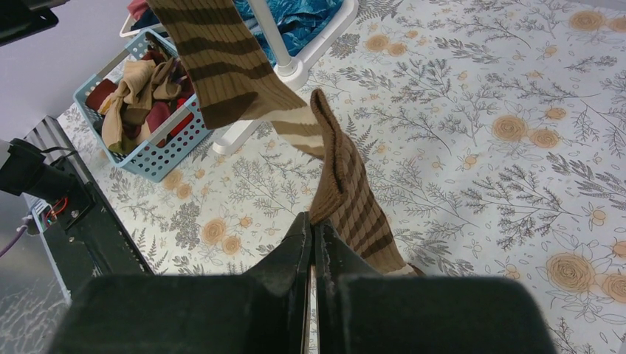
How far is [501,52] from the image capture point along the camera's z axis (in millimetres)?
456

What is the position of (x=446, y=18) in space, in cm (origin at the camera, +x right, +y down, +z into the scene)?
(21.5, -26.7, 51.9)

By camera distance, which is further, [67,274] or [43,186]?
[43,186]

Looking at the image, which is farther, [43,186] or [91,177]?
[91,177]

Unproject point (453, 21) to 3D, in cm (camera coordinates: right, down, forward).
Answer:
(22.2, -25.8, 51.2)

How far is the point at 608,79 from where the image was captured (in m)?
0.390

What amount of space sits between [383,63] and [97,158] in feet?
1.955

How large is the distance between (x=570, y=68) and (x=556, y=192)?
0.182m

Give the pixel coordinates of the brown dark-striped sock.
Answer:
[355,206]

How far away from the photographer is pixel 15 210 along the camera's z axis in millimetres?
664

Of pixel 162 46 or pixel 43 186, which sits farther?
pixel 162 46

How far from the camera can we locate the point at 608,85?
1.269 feet

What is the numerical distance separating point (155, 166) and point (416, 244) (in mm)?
433

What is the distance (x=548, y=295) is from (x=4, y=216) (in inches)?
37.63

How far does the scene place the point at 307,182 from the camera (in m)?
0.464

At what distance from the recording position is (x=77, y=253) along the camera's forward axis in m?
0.547

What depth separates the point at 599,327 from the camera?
292 millimetres

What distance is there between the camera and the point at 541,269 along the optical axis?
0.326 metres
